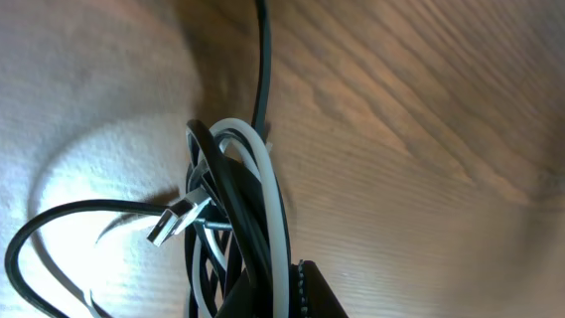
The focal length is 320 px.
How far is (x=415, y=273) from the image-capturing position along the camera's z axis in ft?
1.07

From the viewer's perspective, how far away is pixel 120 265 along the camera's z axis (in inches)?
7.35

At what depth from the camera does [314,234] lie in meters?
0.24

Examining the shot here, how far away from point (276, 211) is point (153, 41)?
4.37 inches

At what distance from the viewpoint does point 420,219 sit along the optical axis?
291 millimetres

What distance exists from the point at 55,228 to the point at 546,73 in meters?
0.39

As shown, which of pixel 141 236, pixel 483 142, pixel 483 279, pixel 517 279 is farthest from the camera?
pixel 517 279

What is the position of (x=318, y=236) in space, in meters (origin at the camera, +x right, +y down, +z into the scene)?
(0.027, 0.059, 0.245)

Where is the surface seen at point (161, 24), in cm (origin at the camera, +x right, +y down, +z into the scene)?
(-5.5, -6.1, 14.8)

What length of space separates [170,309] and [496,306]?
1.544 feet

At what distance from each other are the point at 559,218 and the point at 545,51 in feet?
0.89

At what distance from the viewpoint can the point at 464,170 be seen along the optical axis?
0.29 m

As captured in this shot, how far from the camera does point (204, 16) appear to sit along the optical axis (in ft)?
0.50

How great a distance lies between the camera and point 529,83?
0.28 metres

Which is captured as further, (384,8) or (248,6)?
(384,8)

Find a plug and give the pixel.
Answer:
(170, 225)

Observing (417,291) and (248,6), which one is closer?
(248,6)

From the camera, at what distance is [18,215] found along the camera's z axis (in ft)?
0.51
